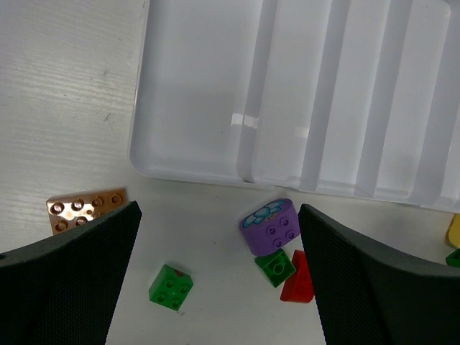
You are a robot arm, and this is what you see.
> If you subtract the horizontal image position of the purple brick at (267, 229) from that of the small green block at (169, 289), measured from the left edge, is the result positive?
no
> If you scatter-plot the objects' pixel coordinates on matplotlib's default y-up axes without inverting them, which of the small green block at (169, 289) or the purple brick at (267, 229) is plotted lower?
the purple brick
> Turned a quarter turn counterclockwise, would the purple brick at (267, 229) sit above the small green block at (169, 289) in the picture?
yes
> Pulling a blind down over this picture from the top, which disappears first: the small green block at (169, 289) or the purple brick at (267, 229)?
the purple brick
